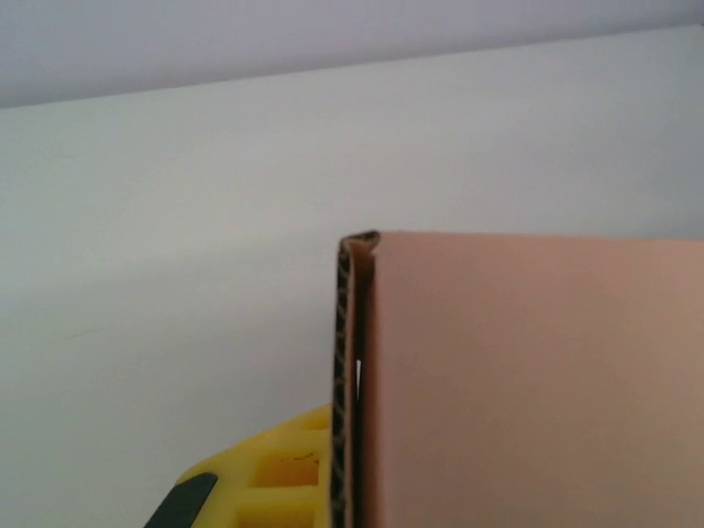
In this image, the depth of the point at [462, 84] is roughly 44.3cm.
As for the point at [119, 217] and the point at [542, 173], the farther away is the point at [542, 173].
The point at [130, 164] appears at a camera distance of 32.3cm.
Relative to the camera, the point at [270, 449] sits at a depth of 7.1cm.
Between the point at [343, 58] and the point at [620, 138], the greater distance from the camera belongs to the point at [343, 58].
